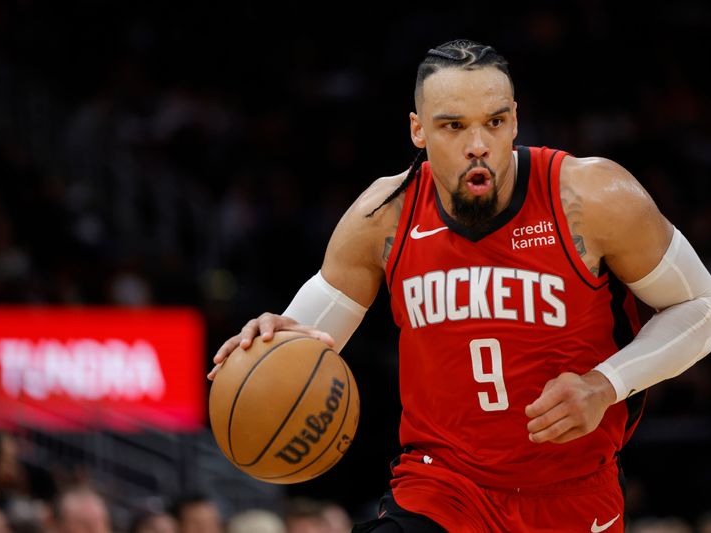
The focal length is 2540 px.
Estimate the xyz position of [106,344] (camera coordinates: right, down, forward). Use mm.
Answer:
(-2254, 706, 22965)

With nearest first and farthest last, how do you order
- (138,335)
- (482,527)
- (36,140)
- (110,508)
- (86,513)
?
(482,527) → (86,513) → (110,508) → (138,335) → (36,140)

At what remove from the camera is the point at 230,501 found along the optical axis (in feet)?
74.8

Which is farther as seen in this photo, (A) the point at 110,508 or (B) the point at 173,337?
(B) the point at 173,337

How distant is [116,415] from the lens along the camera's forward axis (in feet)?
71.2

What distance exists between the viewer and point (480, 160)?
29.0 feet

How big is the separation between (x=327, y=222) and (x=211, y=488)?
7164mm

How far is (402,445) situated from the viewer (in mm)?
9749

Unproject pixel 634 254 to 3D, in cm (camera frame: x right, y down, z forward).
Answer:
(98, -4, 892)

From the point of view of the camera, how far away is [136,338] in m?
23.4

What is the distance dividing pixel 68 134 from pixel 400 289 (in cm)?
1999

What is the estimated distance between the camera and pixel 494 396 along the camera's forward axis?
9.00 meters

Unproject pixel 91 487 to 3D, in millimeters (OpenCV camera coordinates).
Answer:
(-1959, 1640, 18823)

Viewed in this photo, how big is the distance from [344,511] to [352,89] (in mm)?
8174

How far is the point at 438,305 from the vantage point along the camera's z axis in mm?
9147

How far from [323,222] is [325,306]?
19.1 m

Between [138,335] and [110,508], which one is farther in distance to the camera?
[138,335]

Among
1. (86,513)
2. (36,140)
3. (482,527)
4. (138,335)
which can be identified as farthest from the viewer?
(36,140)

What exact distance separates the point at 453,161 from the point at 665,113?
22.1 meters

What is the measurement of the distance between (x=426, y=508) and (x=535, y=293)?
85 cm

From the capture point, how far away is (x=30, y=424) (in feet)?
68.5

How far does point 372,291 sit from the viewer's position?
992 cm

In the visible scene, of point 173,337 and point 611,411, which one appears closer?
point 611,411
